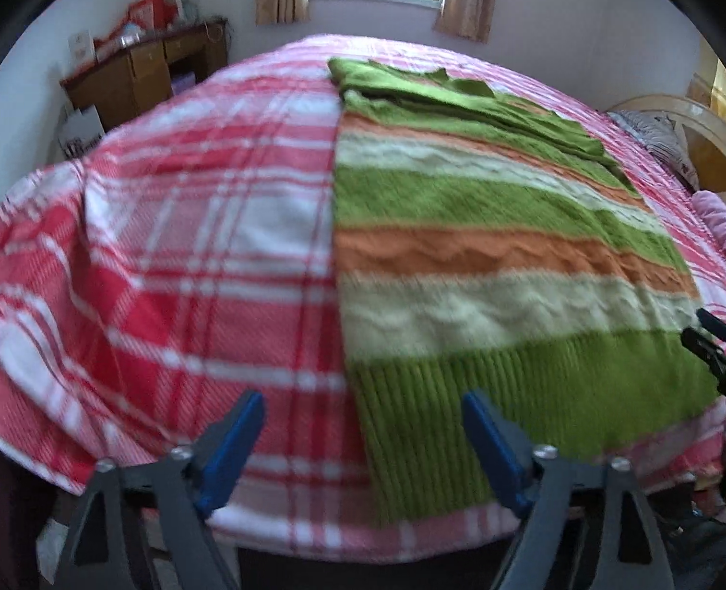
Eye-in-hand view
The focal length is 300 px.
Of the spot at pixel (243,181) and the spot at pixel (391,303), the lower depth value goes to the spot at pixel (391,303).
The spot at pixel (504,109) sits 0.274 m from the camera.
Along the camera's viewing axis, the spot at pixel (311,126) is 0.205 m out.
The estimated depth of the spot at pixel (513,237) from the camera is 0.149 m.
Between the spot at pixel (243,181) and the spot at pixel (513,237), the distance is 0.165 m.
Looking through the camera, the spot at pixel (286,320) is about 0.127 m away.
